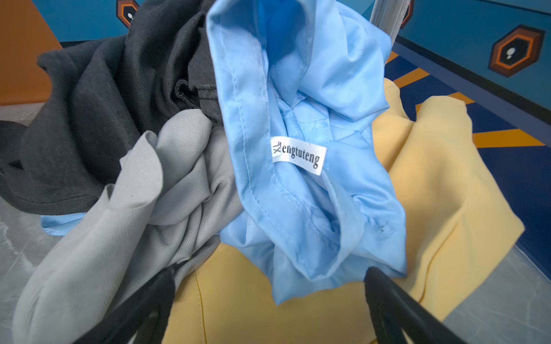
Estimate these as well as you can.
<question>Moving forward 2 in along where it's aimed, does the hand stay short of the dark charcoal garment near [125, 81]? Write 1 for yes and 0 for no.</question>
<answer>1</answer>
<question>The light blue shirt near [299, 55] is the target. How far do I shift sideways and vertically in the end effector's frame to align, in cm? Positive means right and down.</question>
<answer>(+2.1, -9.1)</answer>
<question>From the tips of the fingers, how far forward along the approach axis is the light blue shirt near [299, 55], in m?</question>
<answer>0.078</answer>
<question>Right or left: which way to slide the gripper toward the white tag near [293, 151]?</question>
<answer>right</answer>
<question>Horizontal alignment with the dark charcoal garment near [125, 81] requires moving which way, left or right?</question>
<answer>left</answer>
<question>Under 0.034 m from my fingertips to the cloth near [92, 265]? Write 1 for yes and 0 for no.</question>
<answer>0</answer>
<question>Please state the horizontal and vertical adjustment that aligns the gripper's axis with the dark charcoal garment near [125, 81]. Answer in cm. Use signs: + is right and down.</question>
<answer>(-10.5, -7.6)</answer>
